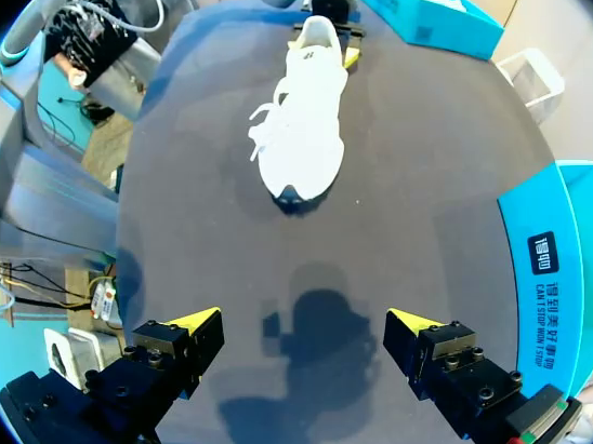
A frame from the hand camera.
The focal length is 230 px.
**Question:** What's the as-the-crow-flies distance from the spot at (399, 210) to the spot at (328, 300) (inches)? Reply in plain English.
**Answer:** As the crow flies, the spot at (399, 210) to the spot at (328, 300) is 5.8 inches.

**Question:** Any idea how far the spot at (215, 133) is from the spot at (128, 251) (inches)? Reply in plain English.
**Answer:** The distance separating the spot at (215, 133) and the spot at (128, 251) is roughly 9.6 inches.

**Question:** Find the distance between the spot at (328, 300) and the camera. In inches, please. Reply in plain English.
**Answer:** From where the picture was taken, the spot at (328, 300) is about 10.1 inches away.

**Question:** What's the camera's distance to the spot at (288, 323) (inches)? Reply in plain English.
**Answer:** The spot at (288, 323) is at a depth of 10.0 inches.

